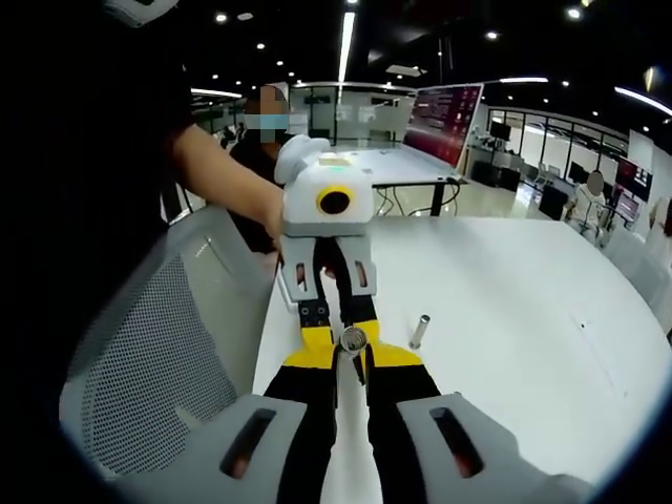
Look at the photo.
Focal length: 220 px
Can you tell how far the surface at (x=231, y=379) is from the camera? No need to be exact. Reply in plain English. Measured from the camera, the surface at (x=231, y=379) is 21cm away.
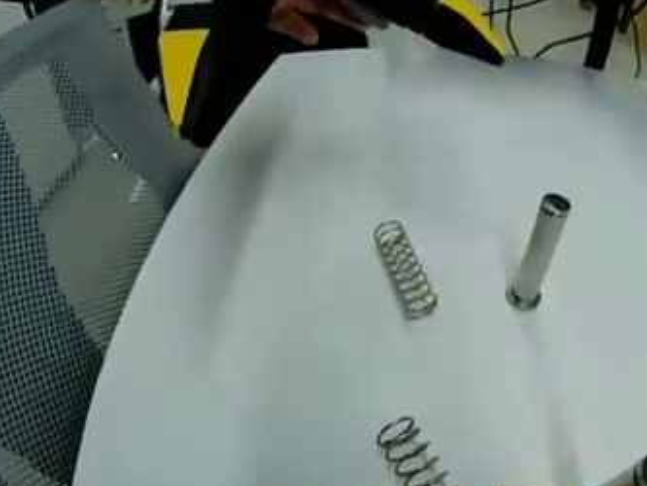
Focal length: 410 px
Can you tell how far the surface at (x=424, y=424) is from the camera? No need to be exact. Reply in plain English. Measured from the camera, the surface at (x=424, y=424) is 14cm away.
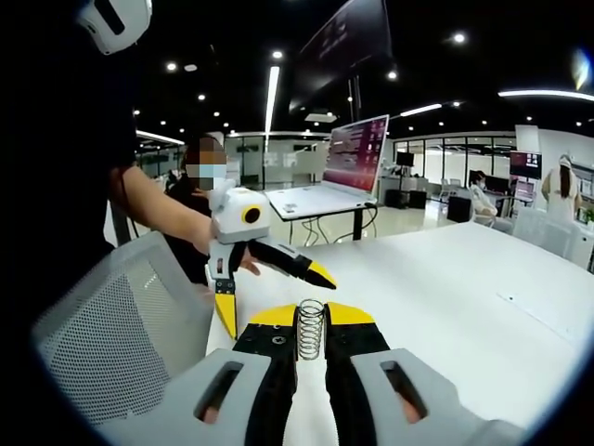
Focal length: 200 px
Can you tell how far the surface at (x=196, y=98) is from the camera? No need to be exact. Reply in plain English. Measured from the camera, the surface at (x=196, y=98) is 328cm away.
